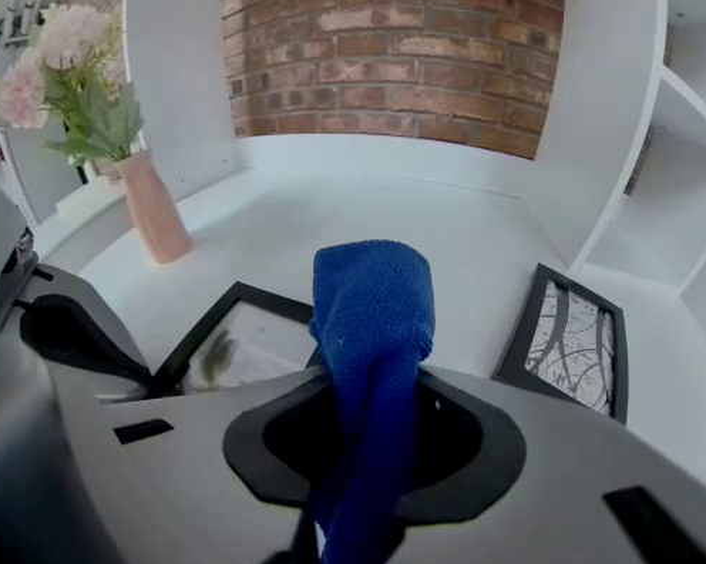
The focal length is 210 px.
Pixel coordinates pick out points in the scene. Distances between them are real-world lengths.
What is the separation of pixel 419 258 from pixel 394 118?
1.459 ft

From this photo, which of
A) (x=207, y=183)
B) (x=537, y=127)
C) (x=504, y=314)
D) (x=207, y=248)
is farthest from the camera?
(x=207, y=183)

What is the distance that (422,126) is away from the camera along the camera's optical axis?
378 millimetres

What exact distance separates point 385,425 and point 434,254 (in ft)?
0.603

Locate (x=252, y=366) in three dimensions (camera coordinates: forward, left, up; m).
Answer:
(0.133, 0.066, -0.056)

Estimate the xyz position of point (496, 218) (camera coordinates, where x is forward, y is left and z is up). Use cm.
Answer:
(27.7, -21.7, 9.4)

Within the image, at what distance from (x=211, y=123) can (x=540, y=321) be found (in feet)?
2.190

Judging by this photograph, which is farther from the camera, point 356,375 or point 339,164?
point 339,164

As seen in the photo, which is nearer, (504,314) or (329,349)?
(329,349)

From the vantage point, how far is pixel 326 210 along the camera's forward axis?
0.983 feet

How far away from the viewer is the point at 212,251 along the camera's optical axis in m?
0.240

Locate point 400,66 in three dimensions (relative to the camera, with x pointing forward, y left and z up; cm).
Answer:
(30.4, -8.5, 43.3)

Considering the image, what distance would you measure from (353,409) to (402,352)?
3.0 centimetres

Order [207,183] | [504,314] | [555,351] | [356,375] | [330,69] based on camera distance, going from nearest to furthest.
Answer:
[356,375]
[555,351]
[504,314]
[330,69]
[207,183]

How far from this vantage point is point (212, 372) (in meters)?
0.129

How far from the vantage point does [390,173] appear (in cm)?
39.9

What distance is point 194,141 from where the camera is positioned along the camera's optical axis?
36.1 centimetres

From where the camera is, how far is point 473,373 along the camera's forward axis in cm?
12.9

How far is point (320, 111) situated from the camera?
42.0cm

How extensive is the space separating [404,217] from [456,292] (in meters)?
0.141

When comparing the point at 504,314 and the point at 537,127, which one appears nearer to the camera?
the point at 504,314

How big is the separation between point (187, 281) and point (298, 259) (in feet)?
0.404

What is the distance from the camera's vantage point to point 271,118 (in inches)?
18.22
